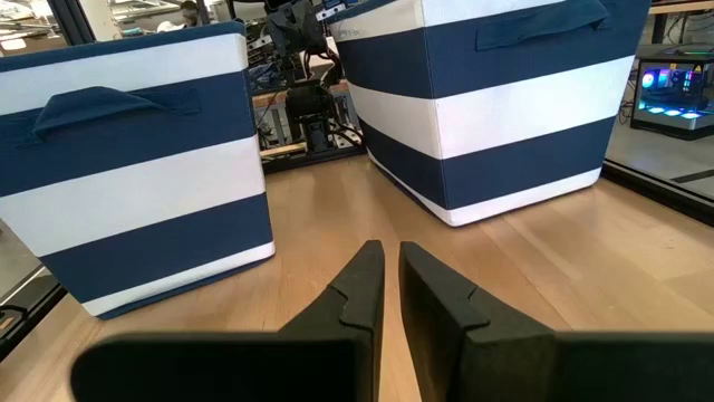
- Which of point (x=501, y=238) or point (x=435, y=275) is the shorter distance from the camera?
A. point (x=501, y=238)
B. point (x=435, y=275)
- B
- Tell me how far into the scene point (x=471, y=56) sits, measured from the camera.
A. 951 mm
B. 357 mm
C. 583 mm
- B
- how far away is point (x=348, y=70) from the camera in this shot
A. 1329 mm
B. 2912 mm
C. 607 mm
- C
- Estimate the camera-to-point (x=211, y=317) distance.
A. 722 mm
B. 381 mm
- B
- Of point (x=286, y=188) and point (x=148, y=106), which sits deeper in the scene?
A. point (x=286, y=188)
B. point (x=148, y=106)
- A
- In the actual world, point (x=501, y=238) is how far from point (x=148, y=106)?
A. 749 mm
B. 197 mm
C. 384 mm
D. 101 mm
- C
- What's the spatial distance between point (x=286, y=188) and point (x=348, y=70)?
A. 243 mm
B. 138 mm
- A
